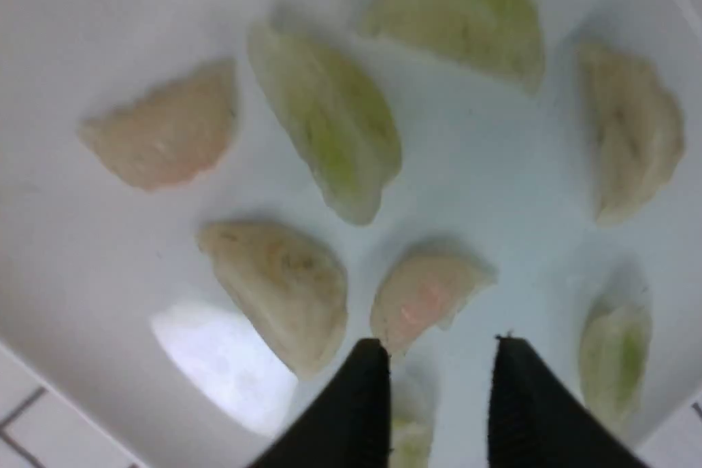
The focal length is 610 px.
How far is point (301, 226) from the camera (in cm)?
19.5
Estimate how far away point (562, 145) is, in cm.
19.5
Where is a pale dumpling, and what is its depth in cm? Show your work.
Pixel: (280, 275)
Edge pixels: (240, 222), (337, 348)
Apparent span = sqrt((337 - 240)^2 + (348 - 222)^2) = 159 px
Physical span: about 5.0 cm
Distance = focal length * physical span / apparent span = 610 * 5.0 / 159 = 19.2 cm
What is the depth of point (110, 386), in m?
0.194
